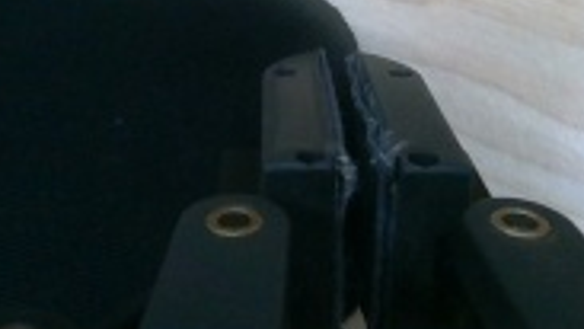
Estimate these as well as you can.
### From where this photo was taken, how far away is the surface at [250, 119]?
Roughly 0.154 meters.

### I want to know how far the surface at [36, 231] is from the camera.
Roughly 0.147 meters.

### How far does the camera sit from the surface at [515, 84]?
Roughly 0.160 meters.

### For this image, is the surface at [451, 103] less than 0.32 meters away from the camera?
Yes.

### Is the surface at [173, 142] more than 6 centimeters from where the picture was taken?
Yes.

